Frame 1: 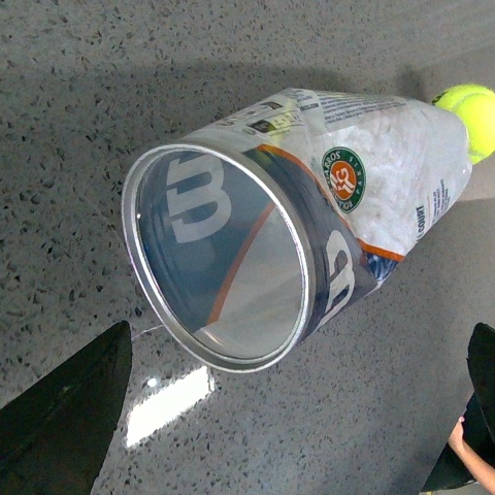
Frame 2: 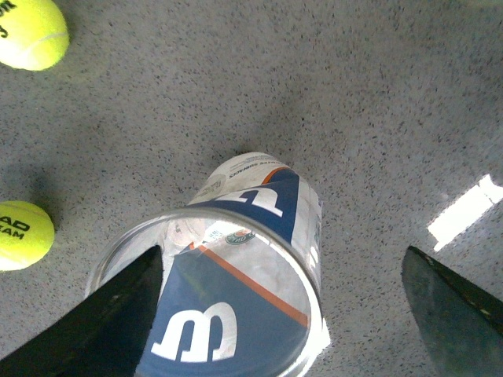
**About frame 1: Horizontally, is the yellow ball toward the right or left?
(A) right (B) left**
(A)

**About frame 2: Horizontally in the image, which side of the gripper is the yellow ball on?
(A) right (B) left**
(B)

